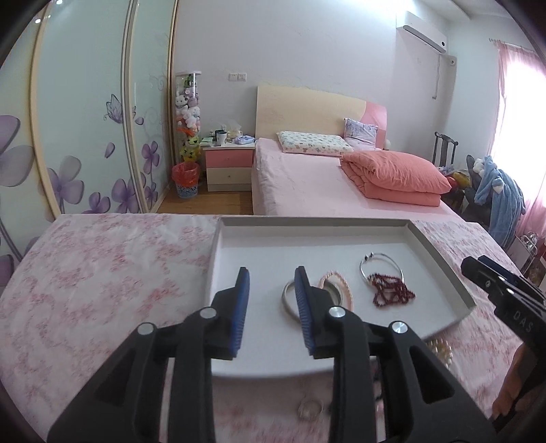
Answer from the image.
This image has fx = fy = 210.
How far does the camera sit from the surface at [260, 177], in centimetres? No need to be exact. Estimated at 136 centimetres.
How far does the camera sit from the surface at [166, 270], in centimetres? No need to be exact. Estimated at 24 centimetres.
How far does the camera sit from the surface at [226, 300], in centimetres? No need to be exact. Estimated at 9 centimetres.
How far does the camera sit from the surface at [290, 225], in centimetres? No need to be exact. Estimated at 30 centimetres.
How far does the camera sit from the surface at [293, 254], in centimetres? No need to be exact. Estimated at 28 centimetres.
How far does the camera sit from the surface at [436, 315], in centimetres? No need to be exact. Estimated at 19 centimetres.
